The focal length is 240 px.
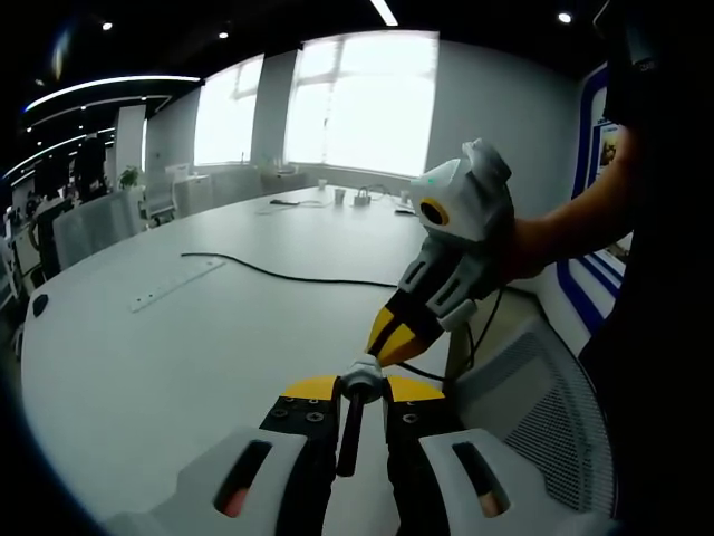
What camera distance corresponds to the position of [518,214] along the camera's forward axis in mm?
1997

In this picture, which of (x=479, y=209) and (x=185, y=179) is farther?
(x=185, y=179)

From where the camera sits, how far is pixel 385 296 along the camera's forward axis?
0.53 metres

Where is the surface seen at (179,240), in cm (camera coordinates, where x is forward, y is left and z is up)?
(67.4, 66.7, 11.2)

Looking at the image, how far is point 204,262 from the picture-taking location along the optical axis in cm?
55.5

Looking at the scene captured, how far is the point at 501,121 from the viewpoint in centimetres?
171.7

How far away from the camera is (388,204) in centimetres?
159.1

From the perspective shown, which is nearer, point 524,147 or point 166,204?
point 524,147

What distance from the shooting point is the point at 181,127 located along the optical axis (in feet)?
11.11

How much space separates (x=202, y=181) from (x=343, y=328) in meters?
3.73

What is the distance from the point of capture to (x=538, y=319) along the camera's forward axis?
22.4cm

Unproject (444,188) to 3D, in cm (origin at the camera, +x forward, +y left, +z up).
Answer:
(15.7, -6.1, 6.0)

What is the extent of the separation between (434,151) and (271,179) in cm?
190.4

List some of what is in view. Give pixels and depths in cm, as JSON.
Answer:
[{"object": "gland", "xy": [363, 379], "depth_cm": 11.4}]

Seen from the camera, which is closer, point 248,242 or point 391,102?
point 248,242

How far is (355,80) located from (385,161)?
3.776 feet

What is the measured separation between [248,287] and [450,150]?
2348 mm

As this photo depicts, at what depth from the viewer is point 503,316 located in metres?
1.92
